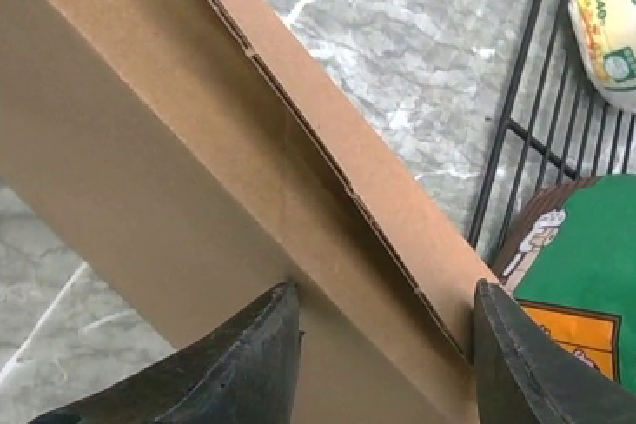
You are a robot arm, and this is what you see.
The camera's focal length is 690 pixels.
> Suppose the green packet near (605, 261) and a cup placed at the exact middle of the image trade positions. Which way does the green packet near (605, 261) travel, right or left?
Left.
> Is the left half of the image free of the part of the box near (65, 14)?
No.
